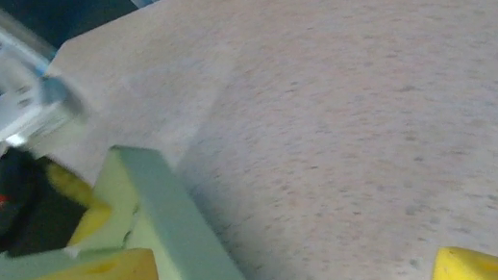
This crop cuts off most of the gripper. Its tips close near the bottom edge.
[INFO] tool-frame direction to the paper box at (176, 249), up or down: down
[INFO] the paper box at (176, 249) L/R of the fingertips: left
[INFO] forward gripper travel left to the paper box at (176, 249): 9.5 centimeters
